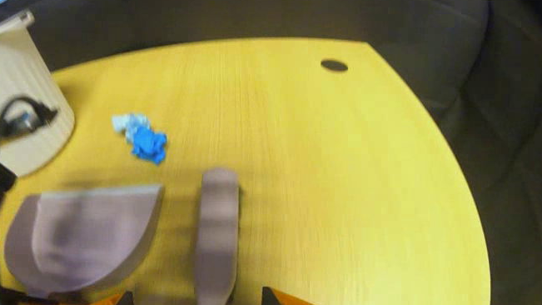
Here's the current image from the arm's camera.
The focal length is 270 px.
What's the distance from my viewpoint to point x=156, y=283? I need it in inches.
8.6
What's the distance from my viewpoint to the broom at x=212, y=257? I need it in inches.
7.8
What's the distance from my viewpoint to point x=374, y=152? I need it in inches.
14.5
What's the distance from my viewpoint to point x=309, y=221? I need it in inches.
11.4
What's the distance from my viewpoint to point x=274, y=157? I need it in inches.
13.6
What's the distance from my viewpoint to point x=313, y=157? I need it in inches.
13.8
